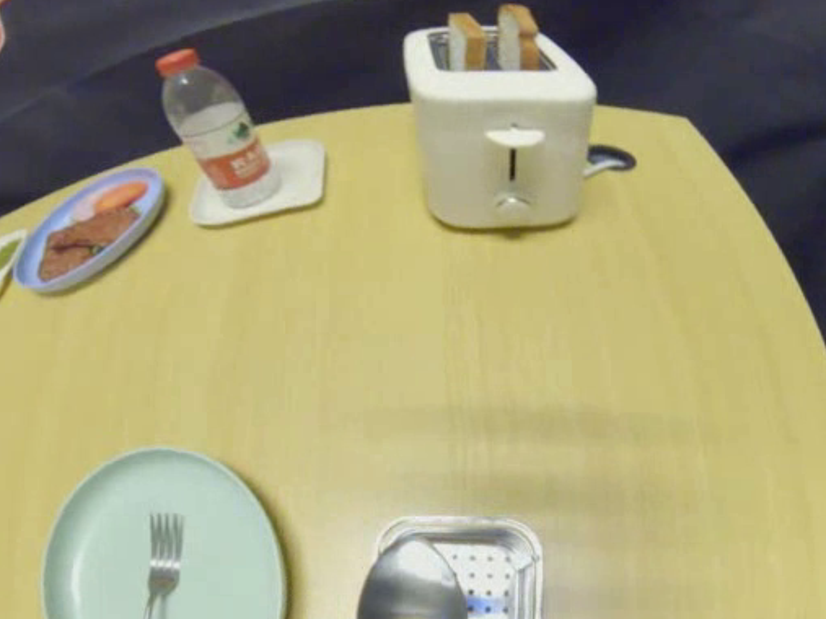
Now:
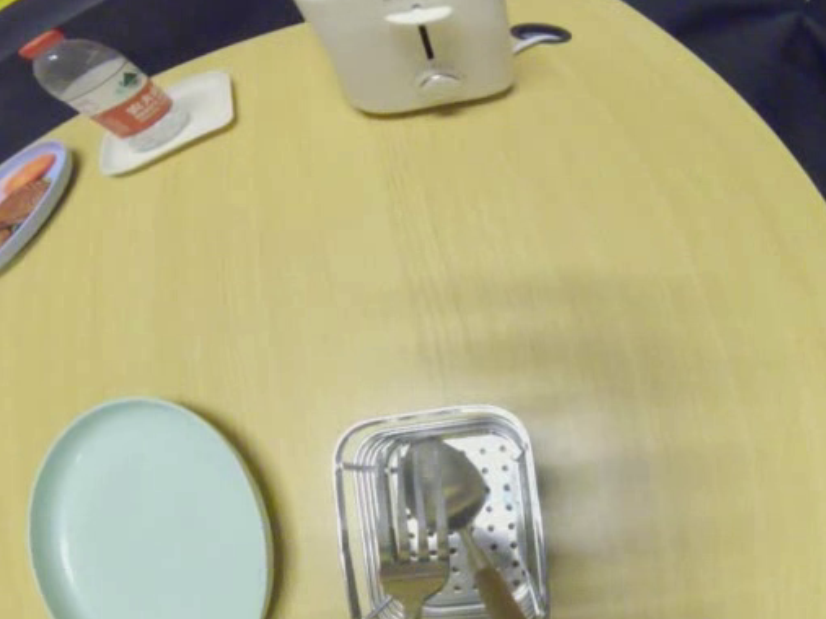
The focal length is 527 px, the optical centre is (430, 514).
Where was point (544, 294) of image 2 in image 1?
[567, 425]
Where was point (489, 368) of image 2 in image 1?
[508, 487]
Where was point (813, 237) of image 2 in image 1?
[815, 390]
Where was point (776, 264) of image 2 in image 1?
[775, 416]
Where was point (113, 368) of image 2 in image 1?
[164, 416]
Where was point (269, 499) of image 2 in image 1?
[289, 567]
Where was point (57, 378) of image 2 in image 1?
[107, 410]
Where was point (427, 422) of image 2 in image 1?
[450, 526]
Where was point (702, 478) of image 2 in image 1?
[674, 602]
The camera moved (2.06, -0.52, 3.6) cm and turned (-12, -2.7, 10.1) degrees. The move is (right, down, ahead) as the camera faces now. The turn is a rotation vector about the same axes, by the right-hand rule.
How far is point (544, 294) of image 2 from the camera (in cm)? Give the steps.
Match in image 1: (567, 425)
Lens distortion: too large to triangulate
Depth ≈ 27.7 cm
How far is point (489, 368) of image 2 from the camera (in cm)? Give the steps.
Match in image 1: (508, 487)
Lens distortion: too large to triangulate
Depth ≈ 28.4 cm
